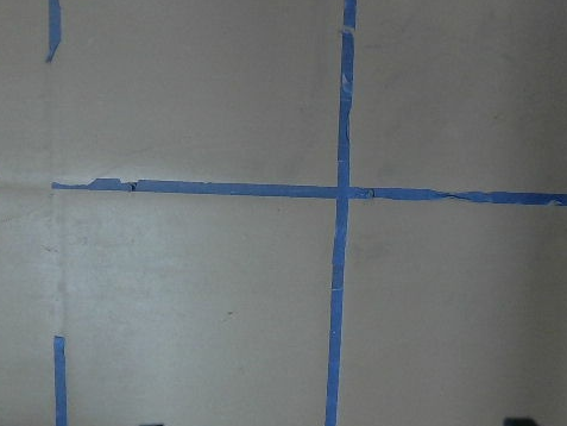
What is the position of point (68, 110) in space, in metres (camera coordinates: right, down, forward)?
(-0.181, -0.086, 0.472)

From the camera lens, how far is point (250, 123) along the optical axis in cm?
46.6

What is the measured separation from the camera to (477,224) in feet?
1.531

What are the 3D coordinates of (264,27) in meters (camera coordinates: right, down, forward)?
(-0.015, -0.151, 0.458)

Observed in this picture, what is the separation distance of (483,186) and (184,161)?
25.2 cm

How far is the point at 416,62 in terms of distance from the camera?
45.5cm

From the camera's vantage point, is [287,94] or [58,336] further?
[58,336]

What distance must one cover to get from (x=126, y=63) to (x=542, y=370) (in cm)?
44.4

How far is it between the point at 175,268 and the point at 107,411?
0.148 meters

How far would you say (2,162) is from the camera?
1.570 ft

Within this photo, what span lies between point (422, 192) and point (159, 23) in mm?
259

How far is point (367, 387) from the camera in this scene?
0.485m

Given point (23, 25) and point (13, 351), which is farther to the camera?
point (13, 351)

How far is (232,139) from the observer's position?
1.538ft

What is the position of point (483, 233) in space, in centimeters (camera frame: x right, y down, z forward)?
(17.0, 1.8, 46.7)

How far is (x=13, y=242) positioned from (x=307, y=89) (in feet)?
0.940

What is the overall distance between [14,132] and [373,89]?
305 mm

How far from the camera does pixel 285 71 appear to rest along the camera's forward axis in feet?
1.512

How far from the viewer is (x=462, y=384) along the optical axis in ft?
1.580

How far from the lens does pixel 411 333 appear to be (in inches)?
18.85
